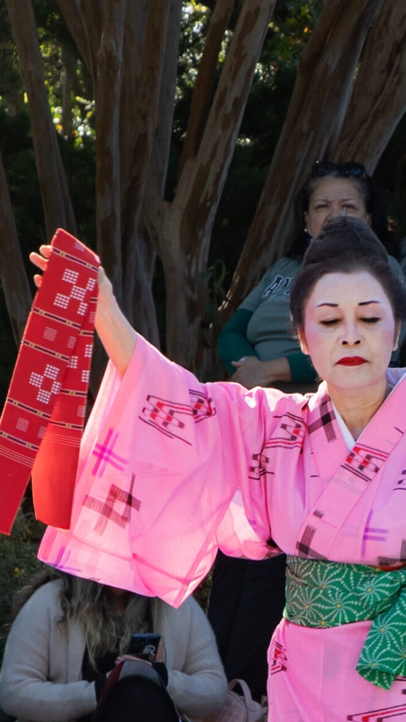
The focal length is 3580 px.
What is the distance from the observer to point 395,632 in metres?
6.48

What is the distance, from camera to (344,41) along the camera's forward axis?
614 inches

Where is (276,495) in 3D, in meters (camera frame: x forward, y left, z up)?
(6.76, -0.14, -0.25)

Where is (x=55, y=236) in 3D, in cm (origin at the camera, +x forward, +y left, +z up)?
(672, 28, 23)

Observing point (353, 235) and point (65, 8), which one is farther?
point (65, 8)

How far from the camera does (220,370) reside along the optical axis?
1600 centimetres

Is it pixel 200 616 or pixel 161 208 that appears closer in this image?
pixel 200 616

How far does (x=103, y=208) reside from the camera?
15360 mm

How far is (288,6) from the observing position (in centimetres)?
2103

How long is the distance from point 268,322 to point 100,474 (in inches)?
215

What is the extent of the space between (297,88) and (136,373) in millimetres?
9060

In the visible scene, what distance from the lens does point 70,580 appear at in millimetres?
11311

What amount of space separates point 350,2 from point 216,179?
99 centimetres

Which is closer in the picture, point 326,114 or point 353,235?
point 353,235

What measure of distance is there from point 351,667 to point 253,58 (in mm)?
8814

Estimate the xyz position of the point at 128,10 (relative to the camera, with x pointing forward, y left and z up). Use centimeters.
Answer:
(1550, 32, 151)

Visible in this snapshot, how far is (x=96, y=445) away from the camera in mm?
7009

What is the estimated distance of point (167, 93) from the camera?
15.7 meters

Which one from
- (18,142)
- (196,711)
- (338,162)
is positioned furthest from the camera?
(18,142)

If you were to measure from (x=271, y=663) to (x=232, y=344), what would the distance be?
5.78 metres

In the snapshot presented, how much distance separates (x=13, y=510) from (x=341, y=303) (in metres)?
0.81

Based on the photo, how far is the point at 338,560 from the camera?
21.6ft

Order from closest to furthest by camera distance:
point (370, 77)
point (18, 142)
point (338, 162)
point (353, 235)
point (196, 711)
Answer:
point (353, 235), point (196, 711), point (338, 162), point (370, 77), point (18, 142)
